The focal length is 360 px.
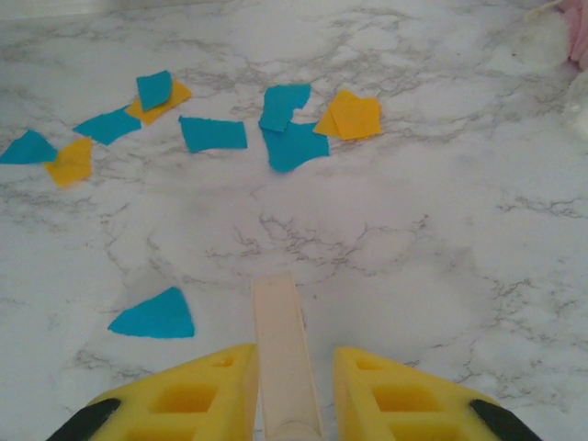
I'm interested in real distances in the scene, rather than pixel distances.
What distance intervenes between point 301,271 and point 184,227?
0.372ft

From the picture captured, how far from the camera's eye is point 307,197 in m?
0.332

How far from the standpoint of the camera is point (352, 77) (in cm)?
39.9

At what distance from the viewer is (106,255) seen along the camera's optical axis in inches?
12.39

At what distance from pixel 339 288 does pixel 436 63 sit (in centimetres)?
28.5

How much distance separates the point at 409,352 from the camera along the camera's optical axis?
266mm

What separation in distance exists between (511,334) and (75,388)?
0.327 m

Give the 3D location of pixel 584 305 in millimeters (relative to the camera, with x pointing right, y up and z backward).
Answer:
(223, -63, -275)

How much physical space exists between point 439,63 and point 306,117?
0.549ft

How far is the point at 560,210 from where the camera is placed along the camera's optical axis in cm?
31.3

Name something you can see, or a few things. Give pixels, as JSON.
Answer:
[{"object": "pale stick", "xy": [280, 340]}]

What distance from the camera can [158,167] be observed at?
0.355m

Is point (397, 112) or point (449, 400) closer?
point (449, 400)

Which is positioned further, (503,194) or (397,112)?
(397,112)

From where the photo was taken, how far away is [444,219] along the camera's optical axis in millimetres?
315

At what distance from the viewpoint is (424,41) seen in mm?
420

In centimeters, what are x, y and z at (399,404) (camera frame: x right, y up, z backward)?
(2.1, -3.6, -7.1)

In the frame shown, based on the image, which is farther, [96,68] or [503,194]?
[96,68]
